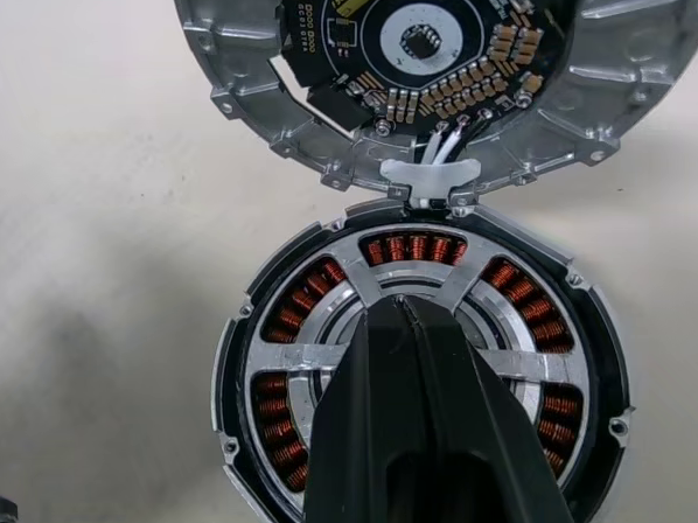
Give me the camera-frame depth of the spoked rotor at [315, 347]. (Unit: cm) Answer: 11.6
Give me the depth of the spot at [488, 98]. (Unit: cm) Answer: 9.9
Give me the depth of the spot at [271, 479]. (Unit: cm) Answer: 10.2
